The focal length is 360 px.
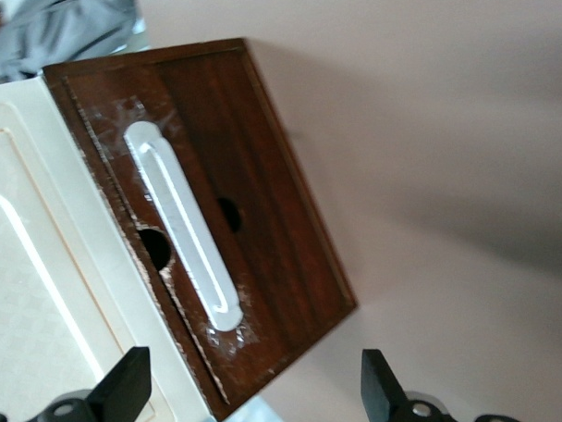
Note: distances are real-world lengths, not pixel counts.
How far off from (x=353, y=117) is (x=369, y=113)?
0.021 metres

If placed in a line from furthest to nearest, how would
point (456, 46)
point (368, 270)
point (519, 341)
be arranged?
point (368, 270) → point (519, 341) → point (456, 46)

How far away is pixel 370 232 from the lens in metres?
0.416

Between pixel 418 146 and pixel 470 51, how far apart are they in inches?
3.41

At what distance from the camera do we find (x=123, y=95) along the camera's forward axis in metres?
0.330

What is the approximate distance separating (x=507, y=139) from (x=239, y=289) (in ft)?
0.903

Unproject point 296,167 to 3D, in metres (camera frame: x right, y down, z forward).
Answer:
(0.019, -0.055, 0.451)

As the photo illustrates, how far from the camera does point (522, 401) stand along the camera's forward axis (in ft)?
1.160

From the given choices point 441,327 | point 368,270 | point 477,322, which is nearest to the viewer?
point 477,322

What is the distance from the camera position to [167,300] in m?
0.329

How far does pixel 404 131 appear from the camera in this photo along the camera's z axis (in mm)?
329

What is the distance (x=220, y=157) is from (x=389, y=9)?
20.8cm

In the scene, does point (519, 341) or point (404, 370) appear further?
point (404, 370)

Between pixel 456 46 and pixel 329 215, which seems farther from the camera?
pixel 329 215

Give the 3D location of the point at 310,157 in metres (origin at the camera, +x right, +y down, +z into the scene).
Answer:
(0.035, -0.064, 0.436)

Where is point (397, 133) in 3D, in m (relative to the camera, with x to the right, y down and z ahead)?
(0.109, -0.071, 0.335)

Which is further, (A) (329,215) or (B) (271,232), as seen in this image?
(A) (329,215)

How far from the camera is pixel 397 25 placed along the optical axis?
0.293 metres

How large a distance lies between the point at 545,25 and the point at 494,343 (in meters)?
0.280

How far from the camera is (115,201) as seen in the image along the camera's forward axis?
12.26 inches

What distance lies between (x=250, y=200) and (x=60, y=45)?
2.312 feet

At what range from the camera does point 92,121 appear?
1.020 feet

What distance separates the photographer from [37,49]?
83.2cm
